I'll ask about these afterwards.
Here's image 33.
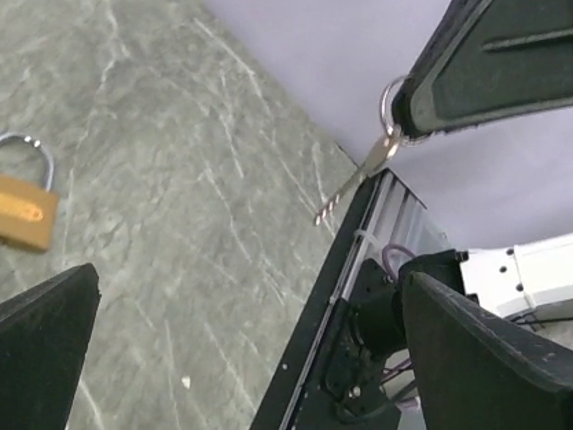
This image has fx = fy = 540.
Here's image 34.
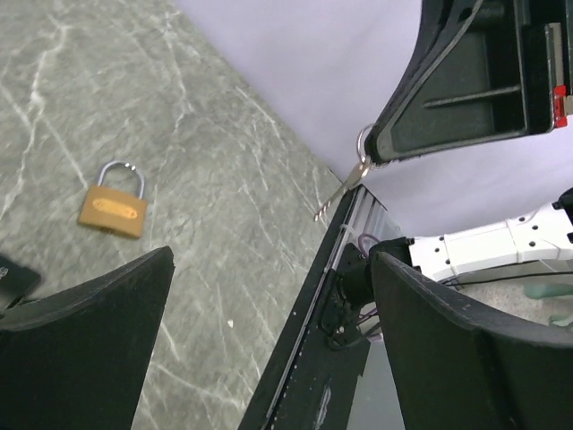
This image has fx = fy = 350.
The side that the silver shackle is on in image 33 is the left.
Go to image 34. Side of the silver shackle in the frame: left.
